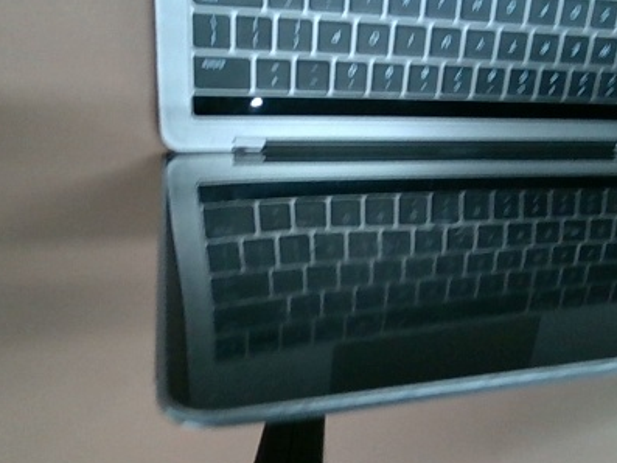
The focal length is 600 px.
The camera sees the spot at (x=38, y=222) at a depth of 29.3 cm.
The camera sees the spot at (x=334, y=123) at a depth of 30.3 cm.
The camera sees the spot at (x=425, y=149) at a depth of 32.1 cm.
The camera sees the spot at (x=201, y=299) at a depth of 15.3 cm.
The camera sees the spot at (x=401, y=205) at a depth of 23.1 cm.
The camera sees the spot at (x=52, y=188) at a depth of 28.8 cm.
